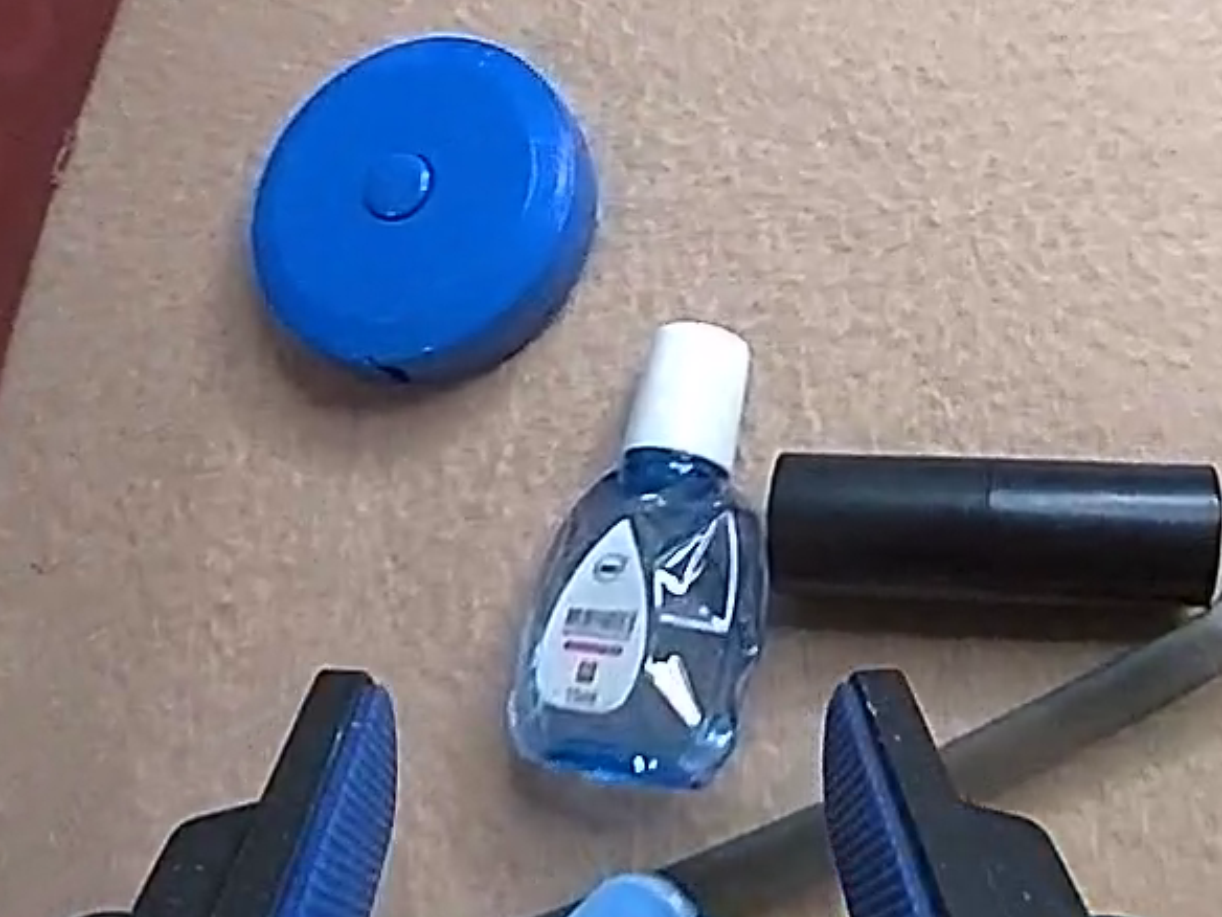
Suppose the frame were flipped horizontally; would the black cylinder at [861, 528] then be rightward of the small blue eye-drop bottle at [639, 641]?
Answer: No
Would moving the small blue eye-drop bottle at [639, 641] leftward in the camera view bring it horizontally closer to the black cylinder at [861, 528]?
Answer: No
